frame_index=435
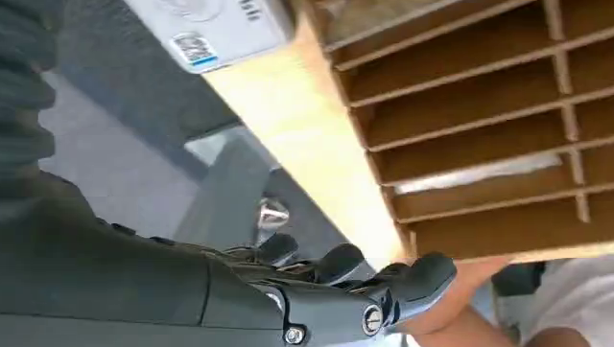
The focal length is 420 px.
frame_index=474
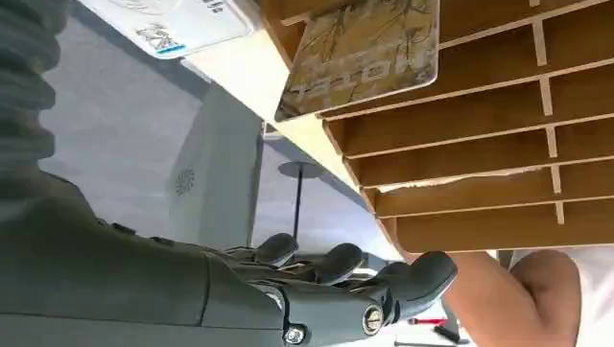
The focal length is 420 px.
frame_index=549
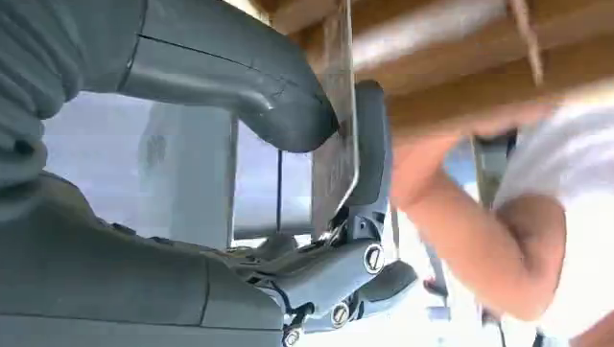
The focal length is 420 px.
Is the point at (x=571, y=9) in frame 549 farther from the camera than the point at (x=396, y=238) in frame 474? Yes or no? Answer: No
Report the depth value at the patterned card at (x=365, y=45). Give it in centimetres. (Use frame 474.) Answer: 13.6 cm
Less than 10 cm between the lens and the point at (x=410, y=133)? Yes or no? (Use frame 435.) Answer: No
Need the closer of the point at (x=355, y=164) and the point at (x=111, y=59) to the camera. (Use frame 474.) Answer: The point at (x=355, y=164)
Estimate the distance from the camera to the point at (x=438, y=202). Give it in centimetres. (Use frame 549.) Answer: 56.6 cm
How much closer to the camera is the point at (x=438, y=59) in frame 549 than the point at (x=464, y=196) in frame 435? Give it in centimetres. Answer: 4.5 cm
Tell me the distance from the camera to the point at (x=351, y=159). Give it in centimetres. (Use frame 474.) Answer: 23.1 cm
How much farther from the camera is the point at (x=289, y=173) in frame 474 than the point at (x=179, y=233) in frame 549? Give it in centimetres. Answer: 154.3 cm
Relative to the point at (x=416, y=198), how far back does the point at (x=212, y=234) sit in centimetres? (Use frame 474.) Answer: 108.9 cm
